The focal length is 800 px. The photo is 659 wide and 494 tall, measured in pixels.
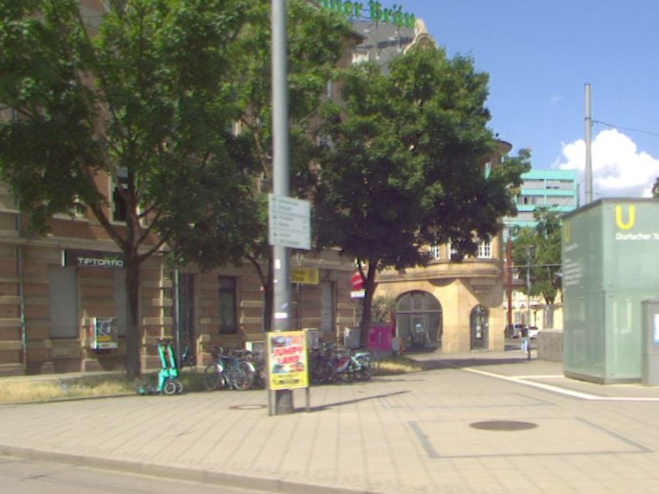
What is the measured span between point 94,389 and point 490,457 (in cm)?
1197

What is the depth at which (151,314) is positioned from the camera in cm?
3006

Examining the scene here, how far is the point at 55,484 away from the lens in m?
7.90

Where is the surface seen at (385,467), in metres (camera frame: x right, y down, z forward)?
(0.56, 2.15, 7.89)

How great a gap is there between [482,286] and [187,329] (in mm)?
22289

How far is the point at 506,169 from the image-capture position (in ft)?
107

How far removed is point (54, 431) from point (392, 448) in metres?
5.08

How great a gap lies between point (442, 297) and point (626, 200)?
3090cm

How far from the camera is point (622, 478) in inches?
278

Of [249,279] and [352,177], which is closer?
[352,177]

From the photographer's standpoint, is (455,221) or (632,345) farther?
(455,221)

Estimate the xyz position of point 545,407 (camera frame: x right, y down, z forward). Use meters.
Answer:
(3.50, 2.49, 12.52)

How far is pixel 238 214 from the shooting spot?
23996mm

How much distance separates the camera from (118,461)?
29.3 feet

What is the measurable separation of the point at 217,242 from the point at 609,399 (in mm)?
13043

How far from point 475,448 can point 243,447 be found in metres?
2.73

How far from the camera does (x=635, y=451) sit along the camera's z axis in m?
8.42

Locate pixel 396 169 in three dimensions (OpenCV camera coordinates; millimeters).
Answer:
(2289, -2476, 27154)

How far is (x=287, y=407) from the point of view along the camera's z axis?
40.6ft

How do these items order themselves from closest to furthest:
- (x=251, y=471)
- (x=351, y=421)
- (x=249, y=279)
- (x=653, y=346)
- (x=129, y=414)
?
(x=251, y=471) < (x=351, y=421) < (x=129, y=414) < (x=653, y=346) < (x=249, y=279)

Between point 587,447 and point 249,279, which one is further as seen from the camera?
point 249,279

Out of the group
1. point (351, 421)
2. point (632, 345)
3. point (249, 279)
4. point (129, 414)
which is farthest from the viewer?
point (249, 279)

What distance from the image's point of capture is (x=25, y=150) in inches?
737
